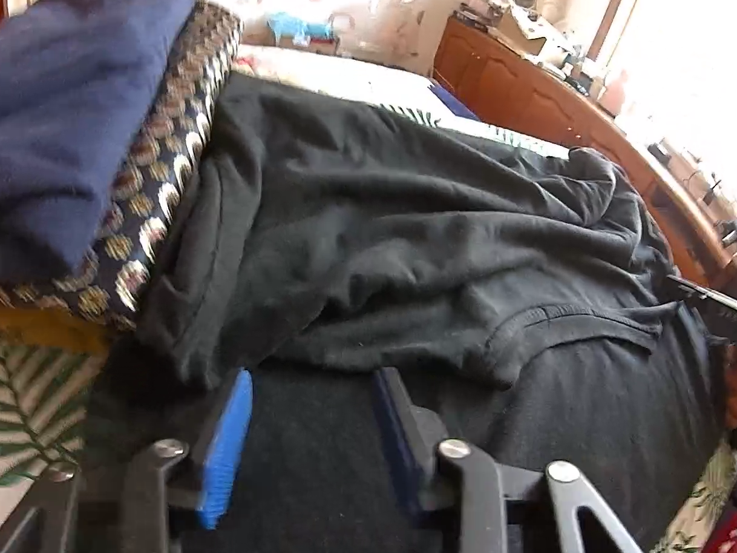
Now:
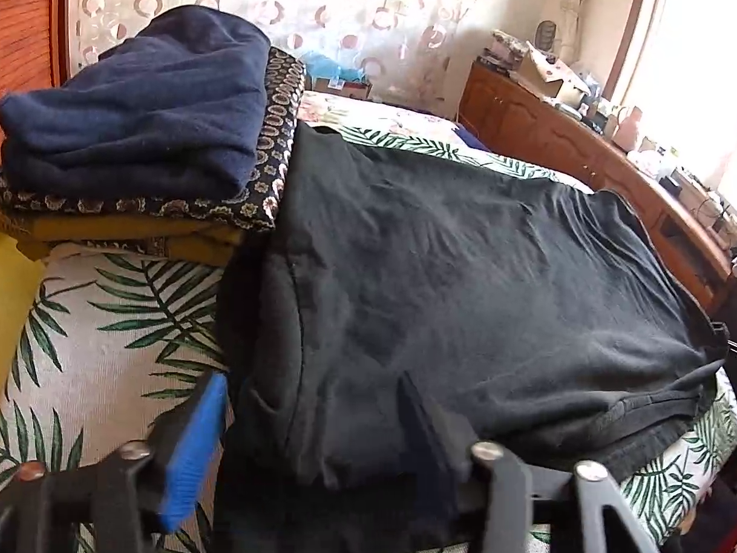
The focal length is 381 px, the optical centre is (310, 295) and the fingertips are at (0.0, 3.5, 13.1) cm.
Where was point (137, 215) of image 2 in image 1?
out of view
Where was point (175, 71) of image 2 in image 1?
[30, 57]
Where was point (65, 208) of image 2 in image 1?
out of view
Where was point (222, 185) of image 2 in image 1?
[46, 261]
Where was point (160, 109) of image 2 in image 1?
out of view
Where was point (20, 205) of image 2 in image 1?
out of view
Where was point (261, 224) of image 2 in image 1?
[117, 320]
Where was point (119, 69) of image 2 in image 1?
out of view
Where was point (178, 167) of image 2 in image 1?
out of view
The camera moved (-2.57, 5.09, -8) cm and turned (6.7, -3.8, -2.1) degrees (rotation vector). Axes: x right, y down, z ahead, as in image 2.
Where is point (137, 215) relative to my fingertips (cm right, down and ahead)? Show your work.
Match in image 1: out of view, so can't triangulate
Estimated depth ~ 17.6 cm
Right of the camera ~ -8.8 cm
Down from the camera ~ -4.0 cm
Offset = (right, down, depth) - fingertips = (-8.8, -4.0, 17.6) - (0.0, 3.5, 13.1) = (-8.8, -7.5, 4.5) cm
Between the fingers? no
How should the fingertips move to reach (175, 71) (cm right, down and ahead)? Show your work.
Match in image 1: (30, 57)
Lens distortion: too large to triangulate
Estimated depth ~ 20.4 cm
Right of the camera ~ -8.7 cm
Down from the camera ~ -14.5 cm
Offset = (right, down, depth) - fingertips = (-8.7, -14.5, 20.4) - (0.0, 3.5, 13.1) = (-8.7, -18.0, 7.3) cm
Between the fingers? no
